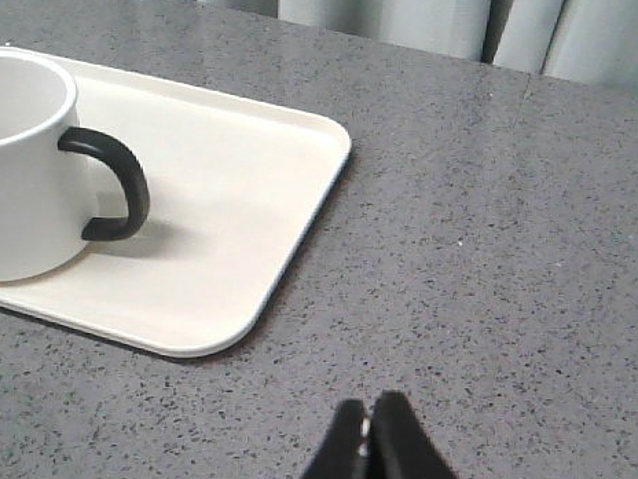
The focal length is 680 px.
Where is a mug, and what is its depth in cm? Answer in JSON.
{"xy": [15, 204], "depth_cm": 31.9}
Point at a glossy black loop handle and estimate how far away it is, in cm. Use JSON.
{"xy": [98, 145], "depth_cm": 32.3}
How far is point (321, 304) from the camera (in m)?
0.361
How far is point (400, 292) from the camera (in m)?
0.372
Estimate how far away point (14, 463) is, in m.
0.285
